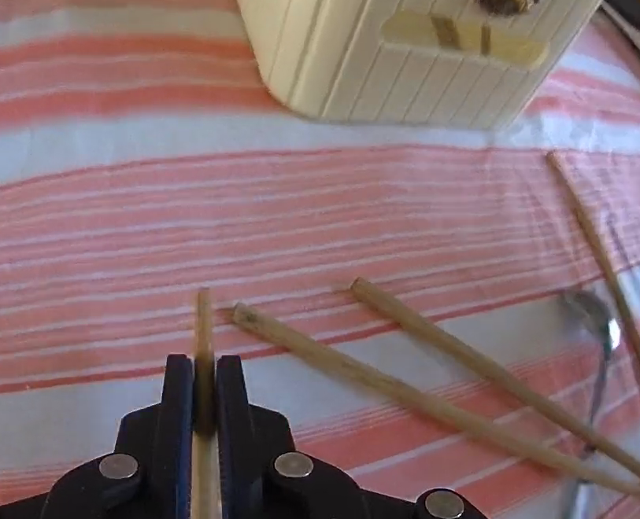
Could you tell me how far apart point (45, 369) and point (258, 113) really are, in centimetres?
14.0 cm.
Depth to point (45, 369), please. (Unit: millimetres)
133 mm.
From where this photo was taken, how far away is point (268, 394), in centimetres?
15.5 cm.
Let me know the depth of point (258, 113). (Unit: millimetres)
209 mm.
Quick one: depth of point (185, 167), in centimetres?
18.3 cm.
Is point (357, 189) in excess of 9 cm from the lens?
Yep.
